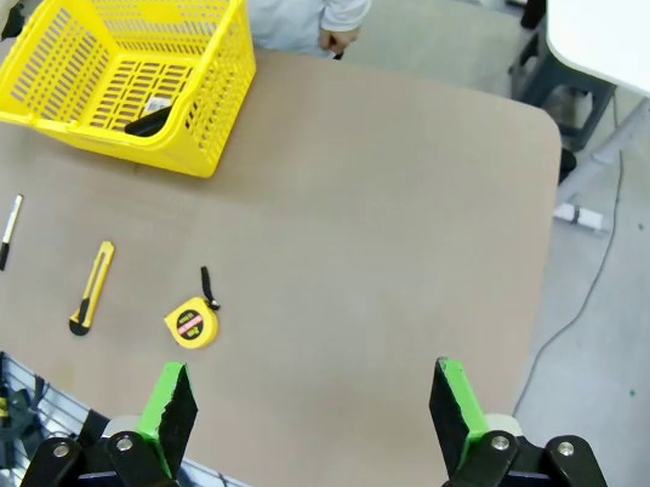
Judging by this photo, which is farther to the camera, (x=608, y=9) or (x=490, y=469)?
(x=608, y=9)

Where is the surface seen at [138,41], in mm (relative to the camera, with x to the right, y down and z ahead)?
(-302, -331, 624)

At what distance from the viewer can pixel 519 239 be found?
52.8cm

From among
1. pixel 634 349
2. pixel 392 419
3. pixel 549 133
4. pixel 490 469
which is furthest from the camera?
pixel 634 349

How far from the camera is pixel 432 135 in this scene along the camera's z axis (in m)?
0.57

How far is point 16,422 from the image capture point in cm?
67.3

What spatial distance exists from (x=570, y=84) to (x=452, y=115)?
0.90 meters

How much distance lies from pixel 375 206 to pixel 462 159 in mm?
135

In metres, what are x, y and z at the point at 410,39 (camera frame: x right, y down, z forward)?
(0.366, -0.857, 1.698)

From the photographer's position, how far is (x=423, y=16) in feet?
5.64

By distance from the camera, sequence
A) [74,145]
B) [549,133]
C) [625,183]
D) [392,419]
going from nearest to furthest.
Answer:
[392,419], [549,133], [74,145], [625,183]

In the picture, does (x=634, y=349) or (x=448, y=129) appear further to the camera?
(x=634, y=349)

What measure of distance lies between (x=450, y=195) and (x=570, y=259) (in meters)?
1.08

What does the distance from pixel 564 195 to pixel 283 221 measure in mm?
1020

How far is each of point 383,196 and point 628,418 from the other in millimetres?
1384

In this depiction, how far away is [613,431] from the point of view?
1.22m

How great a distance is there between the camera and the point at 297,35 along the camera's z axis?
0.74 m

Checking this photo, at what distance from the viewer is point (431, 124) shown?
0.58 meters

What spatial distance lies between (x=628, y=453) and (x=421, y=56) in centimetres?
174.3

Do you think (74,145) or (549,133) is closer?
(549,133)

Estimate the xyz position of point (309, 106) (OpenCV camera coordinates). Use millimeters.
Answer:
(-21, -194, 603)

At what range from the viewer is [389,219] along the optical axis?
0.55 m

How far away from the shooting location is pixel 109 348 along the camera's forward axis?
55.7cm
